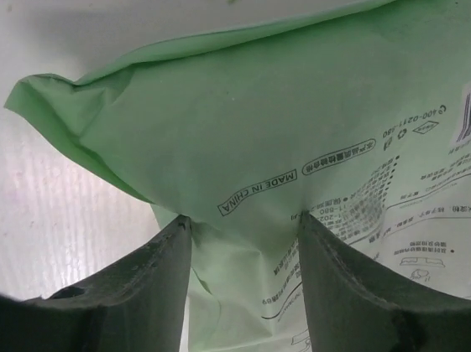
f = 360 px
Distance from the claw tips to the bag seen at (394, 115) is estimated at 0.073 m.
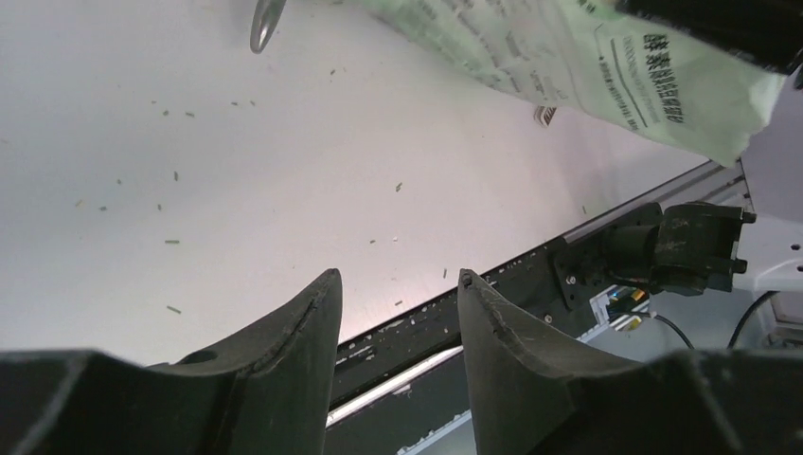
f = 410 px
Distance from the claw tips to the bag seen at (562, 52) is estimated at 0.183 m.
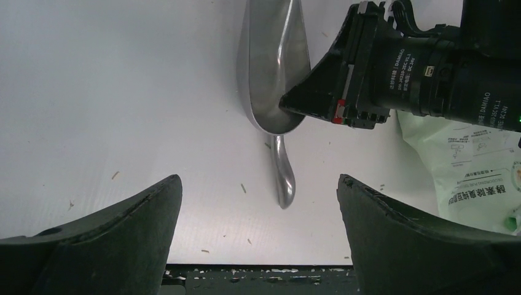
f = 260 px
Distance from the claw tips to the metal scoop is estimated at 0.170 m.
